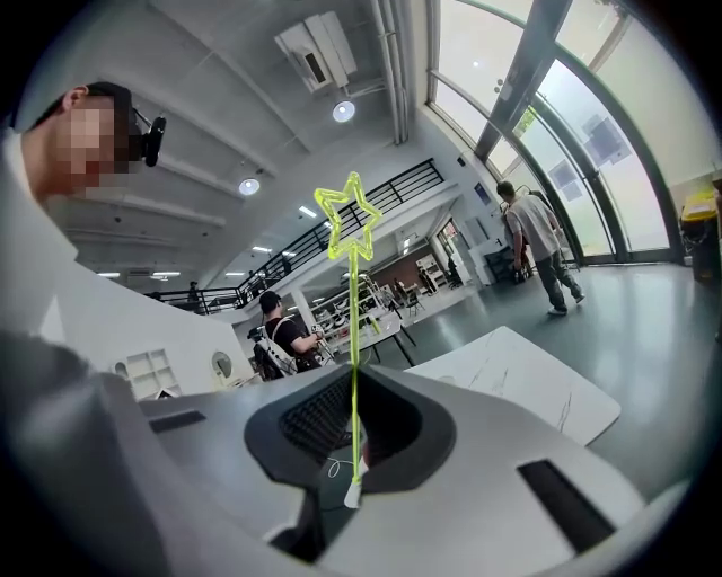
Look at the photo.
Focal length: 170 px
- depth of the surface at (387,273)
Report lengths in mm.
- around 6876 millimetres
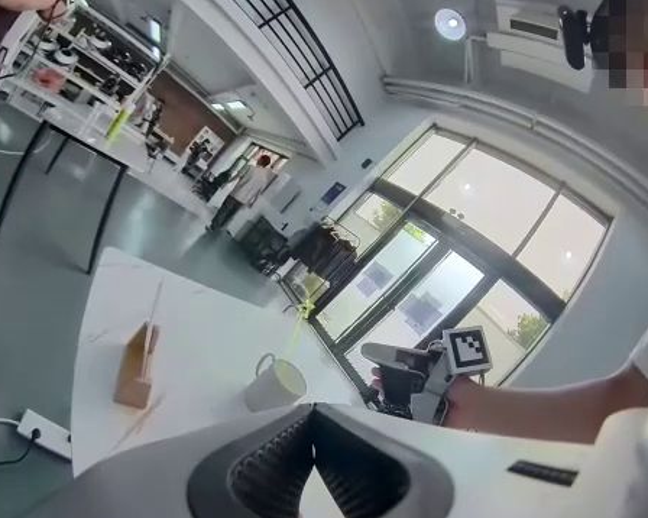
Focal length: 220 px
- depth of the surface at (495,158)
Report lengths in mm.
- around 3277 millimetres
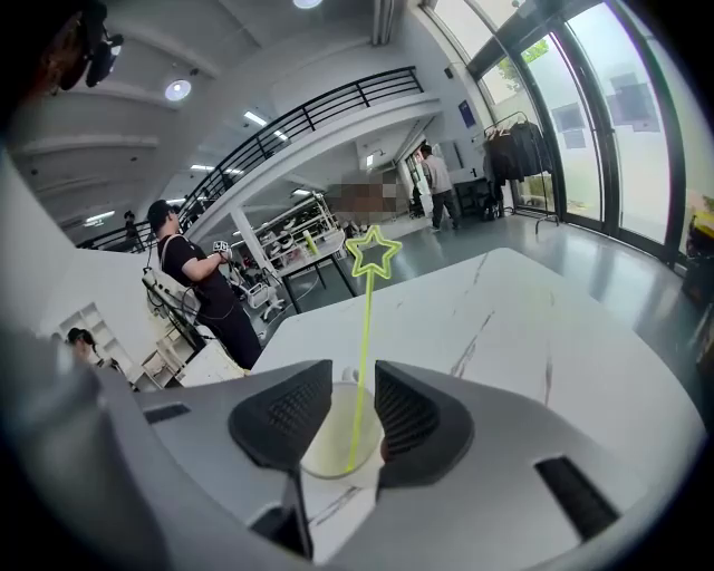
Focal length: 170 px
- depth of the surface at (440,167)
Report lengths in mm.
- around 2483 millimetres
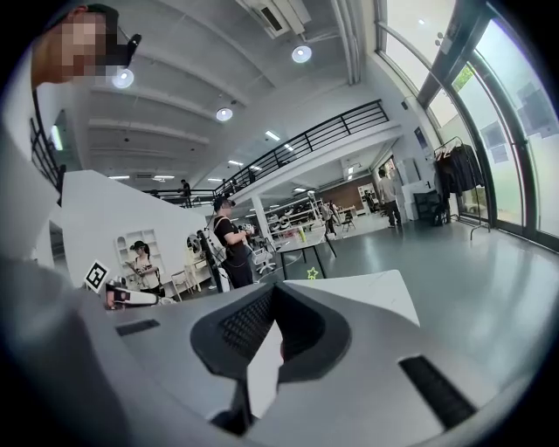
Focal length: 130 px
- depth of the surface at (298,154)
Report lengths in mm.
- around 4310 millimetres
